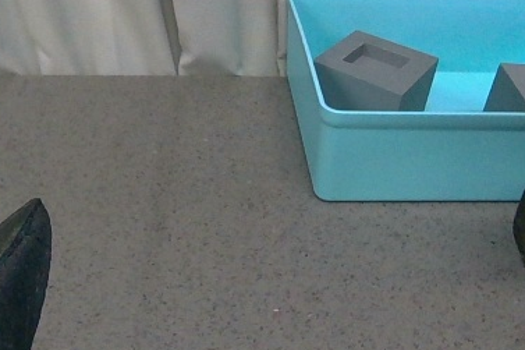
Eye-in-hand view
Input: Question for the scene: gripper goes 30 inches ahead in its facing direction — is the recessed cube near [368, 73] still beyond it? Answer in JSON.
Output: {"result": false}
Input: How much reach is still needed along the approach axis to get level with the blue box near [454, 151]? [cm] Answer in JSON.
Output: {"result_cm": 28.8}
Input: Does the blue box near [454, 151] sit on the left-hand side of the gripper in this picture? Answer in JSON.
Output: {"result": false}
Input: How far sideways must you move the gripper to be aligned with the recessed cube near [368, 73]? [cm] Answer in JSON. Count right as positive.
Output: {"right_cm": 12.1}
